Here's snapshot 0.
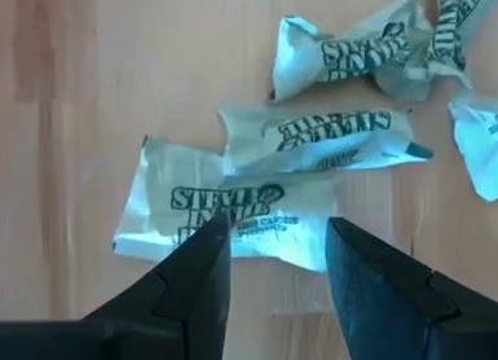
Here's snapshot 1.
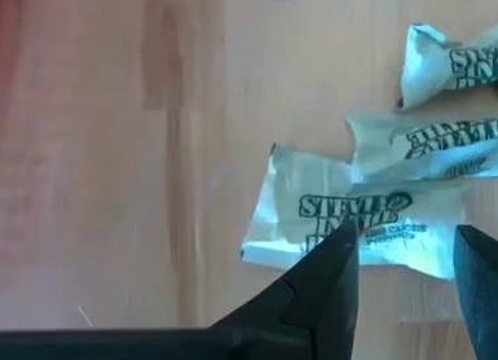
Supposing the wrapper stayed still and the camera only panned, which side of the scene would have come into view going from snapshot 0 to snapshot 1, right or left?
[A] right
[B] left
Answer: B
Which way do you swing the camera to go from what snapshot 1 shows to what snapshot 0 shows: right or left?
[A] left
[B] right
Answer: B
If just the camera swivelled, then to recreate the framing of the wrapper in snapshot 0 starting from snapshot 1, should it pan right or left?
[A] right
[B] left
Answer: A
